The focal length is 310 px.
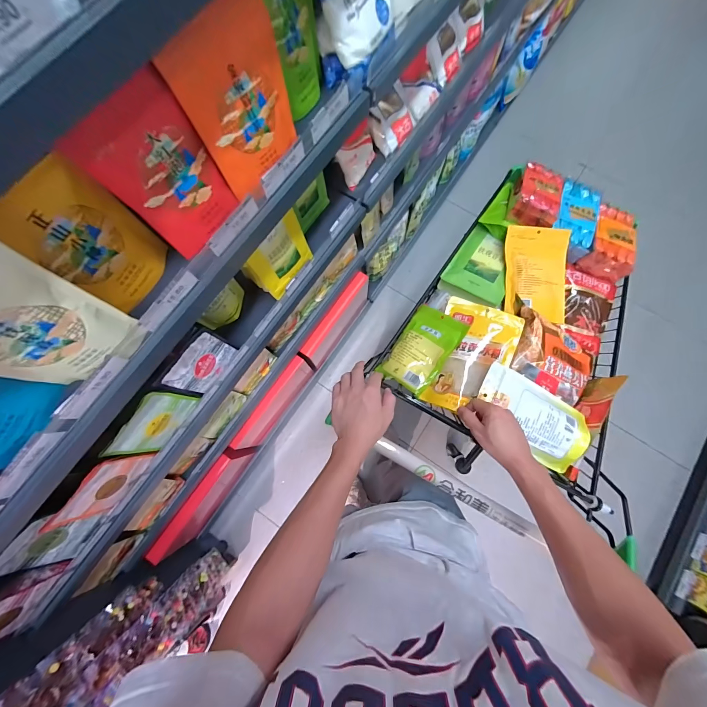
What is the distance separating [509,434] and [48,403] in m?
0.656

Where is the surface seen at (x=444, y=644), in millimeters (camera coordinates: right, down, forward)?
(77, 244, 258)

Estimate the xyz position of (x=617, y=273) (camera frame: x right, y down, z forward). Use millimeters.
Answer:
(636, -193, 742)

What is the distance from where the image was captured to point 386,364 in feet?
2.177

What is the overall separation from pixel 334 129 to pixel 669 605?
1834mm

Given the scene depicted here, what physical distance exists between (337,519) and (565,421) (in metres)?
0.457

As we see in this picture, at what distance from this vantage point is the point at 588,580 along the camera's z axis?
33.9cm

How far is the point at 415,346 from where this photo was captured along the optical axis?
645mm

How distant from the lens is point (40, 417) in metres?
0.415

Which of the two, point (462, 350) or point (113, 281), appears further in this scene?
point (462, 350)

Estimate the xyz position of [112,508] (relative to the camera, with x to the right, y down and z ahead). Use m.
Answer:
(-0.501, 0.321, 0.640)

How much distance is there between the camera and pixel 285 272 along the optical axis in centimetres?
73.5

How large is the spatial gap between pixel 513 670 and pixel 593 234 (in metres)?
0.859

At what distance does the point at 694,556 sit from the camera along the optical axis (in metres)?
1.149

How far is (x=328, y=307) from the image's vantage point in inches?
43.20

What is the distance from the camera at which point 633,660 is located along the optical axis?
0.960 feet

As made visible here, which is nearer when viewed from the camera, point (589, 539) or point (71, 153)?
point (71, 153)

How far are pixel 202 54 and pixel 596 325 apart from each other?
2.823 feet

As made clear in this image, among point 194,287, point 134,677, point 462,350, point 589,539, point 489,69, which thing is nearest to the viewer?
point 134,677

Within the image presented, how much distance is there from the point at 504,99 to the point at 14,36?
2.069 metres

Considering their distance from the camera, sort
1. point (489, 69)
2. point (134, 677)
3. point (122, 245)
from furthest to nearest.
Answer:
1. point (489, 69)
2. point (122, 245)
3. point (134, 677)

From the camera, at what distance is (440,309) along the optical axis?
2.297ft
